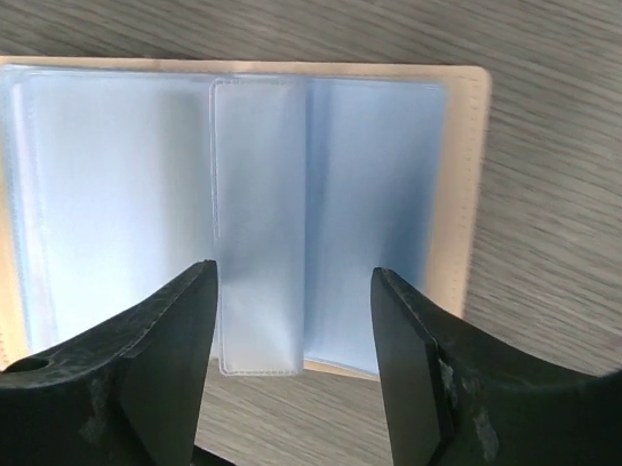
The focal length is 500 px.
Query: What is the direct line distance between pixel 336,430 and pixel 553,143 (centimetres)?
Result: About 12.6 centimetres.
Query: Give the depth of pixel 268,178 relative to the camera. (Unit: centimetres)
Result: About 15.0 centimetres.
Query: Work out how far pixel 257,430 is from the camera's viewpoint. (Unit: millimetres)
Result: About 195 millimetres.
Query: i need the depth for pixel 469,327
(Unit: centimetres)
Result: About 9.7 centimetres.
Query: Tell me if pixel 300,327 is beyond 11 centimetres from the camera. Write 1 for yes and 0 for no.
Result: 1
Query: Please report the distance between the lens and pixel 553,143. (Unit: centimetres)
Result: About 14.5 centimetres.
